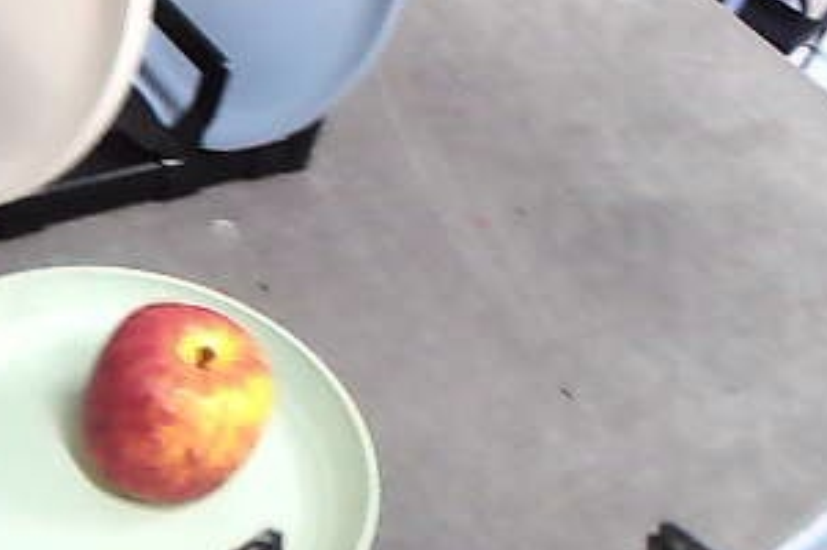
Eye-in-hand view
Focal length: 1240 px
1. Which half of the photo should I crop off to keep the apple, right or left?
Right.
2. Using clock directions with 12 straight ahead, is the apple nearer 3 o'clock or 9 o'clock for someone behind the camera facing the same way?
9 o'clock.
